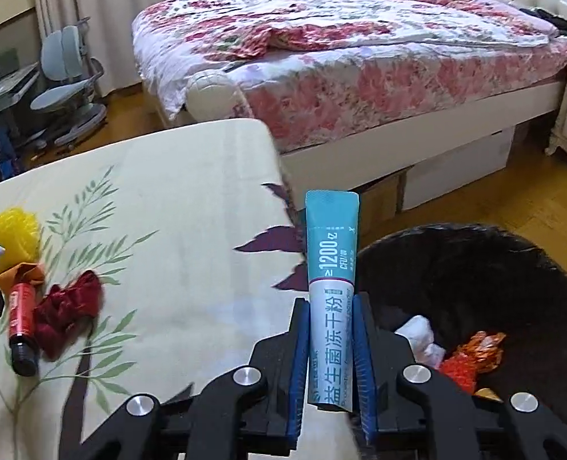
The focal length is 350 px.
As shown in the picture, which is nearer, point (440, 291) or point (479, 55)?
point (440, 291)

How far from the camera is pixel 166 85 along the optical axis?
644 millimetres

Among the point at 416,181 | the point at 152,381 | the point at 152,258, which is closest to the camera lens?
the point at 152,381

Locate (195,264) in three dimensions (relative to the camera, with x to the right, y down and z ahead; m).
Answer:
(-0.062, 0.024, 0.240)

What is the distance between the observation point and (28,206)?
325 millimetres

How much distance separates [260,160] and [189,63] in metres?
0.426

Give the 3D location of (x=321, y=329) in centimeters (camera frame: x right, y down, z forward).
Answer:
(1.2, 3.3, 11.3)

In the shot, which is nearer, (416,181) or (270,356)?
(270,356)

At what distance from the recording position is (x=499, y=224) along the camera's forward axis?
1.087m

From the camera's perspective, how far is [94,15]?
2.034 meters

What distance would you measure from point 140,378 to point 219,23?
1.184m

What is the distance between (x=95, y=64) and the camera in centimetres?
196.4

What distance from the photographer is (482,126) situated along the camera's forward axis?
1040 mm

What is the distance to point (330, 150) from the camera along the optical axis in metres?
0.807

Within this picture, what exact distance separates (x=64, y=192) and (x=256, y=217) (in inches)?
9.24

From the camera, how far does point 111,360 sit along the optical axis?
0.185m

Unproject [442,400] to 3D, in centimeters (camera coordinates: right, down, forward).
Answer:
(3.3, 3.8, 6.4)

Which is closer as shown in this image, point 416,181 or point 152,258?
point 152,258

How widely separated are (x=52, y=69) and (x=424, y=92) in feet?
7.972

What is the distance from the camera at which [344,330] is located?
0.112 metres

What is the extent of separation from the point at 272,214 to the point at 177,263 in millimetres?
83

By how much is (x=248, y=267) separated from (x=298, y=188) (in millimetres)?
614

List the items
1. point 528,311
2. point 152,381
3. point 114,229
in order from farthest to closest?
point 528,311 → point 114,229 → point 152,381
